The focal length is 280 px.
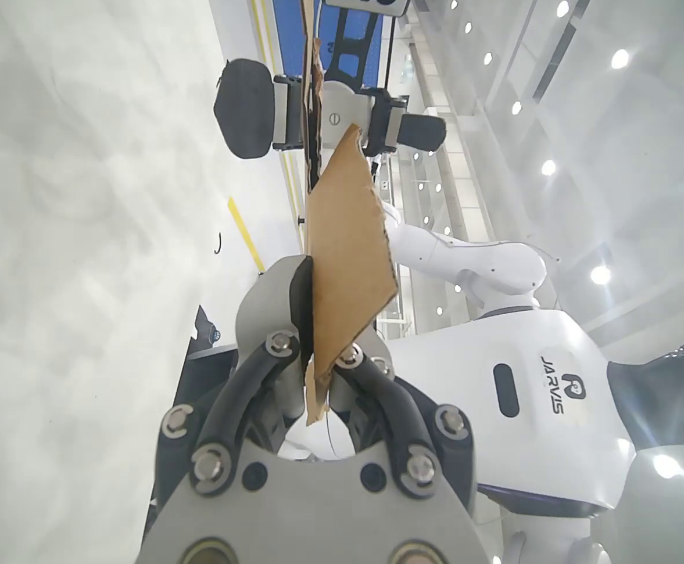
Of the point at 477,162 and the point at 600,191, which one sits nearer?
the point at 600,191

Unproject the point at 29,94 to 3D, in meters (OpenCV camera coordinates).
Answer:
(-0.205, -0.125, 0.147)

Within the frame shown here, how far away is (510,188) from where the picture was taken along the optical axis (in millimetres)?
4933

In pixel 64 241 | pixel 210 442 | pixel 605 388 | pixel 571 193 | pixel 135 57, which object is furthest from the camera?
pixel 571 193

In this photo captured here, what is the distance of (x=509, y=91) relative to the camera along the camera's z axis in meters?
4.782

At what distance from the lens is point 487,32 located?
4.990 meters

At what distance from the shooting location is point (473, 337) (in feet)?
1.483

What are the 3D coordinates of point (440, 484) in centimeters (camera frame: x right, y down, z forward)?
(2.0, 4.2, 5.8)

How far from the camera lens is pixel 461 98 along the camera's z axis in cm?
571.0

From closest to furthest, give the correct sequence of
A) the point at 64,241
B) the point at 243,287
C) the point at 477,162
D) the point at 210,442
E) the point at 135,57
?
1. the point at 210,442
2. the point at 64,241
3. the point at 135,57
4. the point at 243,287
5. the point at 477,162

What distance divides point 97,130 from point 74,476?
0.283 m

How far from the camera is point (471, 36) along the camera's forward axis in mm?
5426

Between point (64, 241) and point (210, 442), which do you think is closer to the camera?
point (210, 442)

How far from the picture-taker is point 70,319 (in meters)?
0.190

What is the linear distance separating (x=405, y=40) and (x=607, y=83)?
4.300 m

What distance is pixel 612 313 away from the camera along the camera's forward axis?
11.739 ft

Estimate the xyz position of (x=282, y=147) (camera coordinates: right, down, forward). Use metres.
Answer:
(-0.045, -0.104, 0.209)

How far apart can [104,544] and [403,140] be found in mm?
434

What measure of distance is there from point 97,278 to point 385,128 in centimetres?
27.0

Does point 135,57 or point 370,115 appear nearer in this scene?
point 370,115

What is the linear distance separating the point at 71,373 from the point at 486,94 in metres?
6.939

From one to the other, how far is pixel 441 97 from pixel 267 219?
5.388m

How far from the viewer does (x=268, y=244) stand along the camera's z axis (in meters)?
2.865
